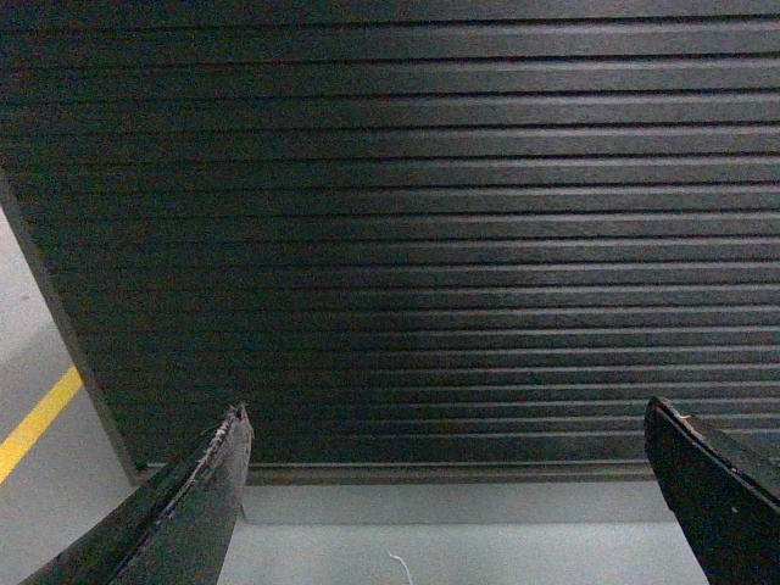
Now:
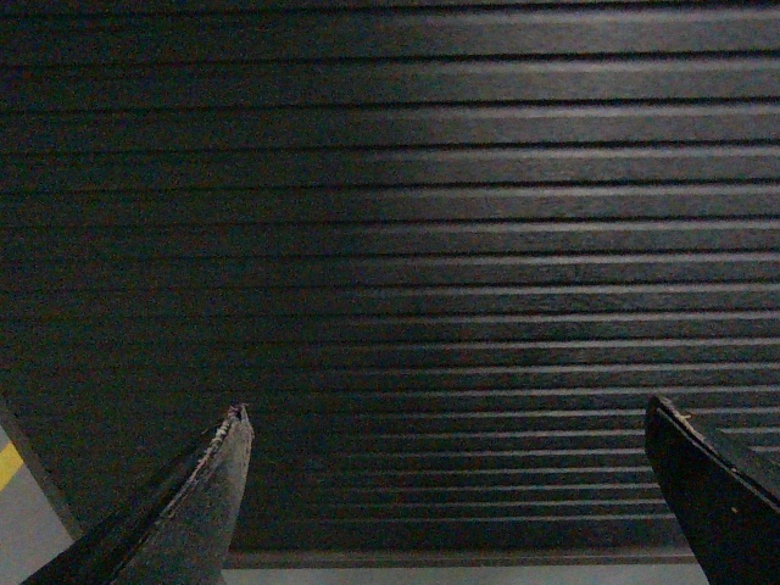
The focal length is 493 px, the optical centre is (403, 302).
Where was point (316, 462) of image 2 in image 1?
[330, 381]
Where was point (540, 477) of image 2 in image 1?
[519, 395]
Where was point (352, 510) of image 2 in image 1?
[361, 426]
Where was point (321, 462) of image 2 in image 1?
[334, 381]
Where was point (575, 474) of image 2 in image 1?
[549, 393]
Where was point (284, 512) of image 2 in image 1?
[303, 428]
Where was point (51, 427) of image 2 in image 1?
[112, 348]
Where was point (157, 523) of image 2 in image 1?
on the gripper
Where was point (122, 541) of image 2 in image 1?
on the gripper
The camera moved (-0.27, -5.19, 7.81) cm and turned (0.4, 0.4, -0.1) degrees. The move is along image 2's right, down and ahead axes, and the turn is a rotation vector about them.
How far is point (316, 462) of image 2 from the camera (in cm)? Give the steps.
Same point in image 1: (330, 381)
Lens distortion: small
Without the rotation = (330, 381) rotated by (-0.4, -0.4, 0.1) degrees = (326, 384)
Parallax in y = 384 - 462 = -78 px
Pixels from centre = 384 - 302 = 82 px
Depth = (focal length × move down - pixels from centre × move ahead) / parallax = (493 × (-5.19) - 82 × 7.81) / (-78) = (-2558.67 - 640.42) / (-78) = -3199.09 / (-78) = 41.0 cm
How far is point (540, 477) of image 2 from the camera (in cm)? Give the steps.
Same point in image 1: (519, 395)
Lens distortion: small
Without the rotation = (519, 395) rotated by (-0.4, -0.4, 0.1) degrees = (515, 399)
Parallax in y = 399 - 477 = -78 px
Pixels from centre = 399 - 302 = 97 px
Depth = (focal length × move down - pixels from centre × move ahead) / parallax = (493 × (-5.19) - 97 × 7.81) / (-78) = (-2558.67 - 757.57) / (-78) = -3316.24 / (-78) = 42.5 cm
